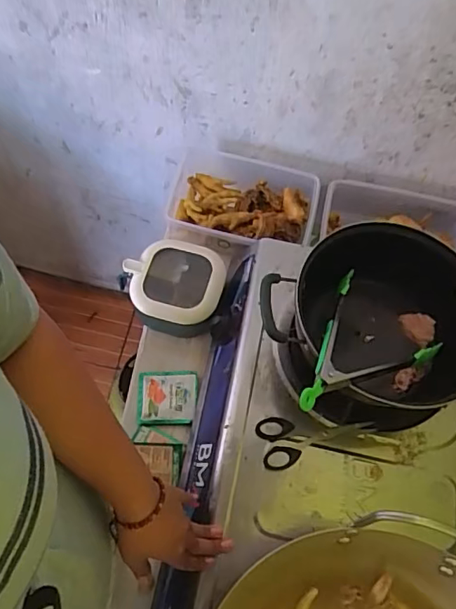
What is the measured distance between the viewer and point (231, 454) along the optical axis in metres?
0.641

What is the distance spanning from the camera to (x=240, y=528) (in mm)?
605

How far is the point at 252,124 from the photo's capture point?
2.844ft

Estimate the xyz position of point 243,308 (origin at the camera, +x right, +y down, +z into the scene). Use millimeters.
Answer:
(21, 7, 740)

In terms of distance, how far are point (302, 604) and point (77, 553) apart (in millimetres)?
254

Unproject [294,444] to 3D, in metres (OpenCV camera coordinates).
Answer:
(0.083, 0.178, 0.643)

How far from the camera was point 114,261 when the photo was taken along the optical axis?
135.1cm

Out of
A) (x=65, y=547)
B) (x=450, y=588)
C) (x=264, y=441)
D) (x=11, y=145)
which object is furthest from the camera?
(x=11, y=145)

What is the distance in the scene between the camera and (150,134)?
0.932 metres

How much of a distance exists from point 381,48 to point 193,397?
0.534 metres

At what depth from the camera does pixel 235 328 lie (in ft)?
2.405

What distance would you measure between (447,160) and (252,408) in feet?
1.660

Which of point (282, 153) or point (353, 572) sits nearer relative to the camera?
point (353, 572)

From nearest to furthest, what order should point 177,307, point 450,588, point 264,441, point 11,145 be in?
point 450,588 < point 264,441 < point 177,307 < point 11,145

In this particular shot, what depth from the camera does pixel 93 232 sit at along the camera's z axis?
1244mm

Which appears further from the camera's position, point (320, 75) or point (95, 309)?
point (95, 309)

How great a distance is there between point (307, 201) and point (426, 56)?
0.268 m

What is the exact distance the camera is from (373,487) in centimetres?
63.3

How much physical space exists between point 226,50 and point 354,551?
67.3 centimetres

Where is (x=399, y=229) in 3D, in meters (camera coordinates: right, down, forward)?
(0.211, -0.091, 0.656)

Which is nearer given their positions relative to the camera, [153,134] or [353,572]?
[353,572]

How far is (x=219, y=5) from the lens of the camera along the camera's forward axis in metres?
0.696

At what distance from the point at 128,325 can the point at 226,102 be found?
0.784 metres
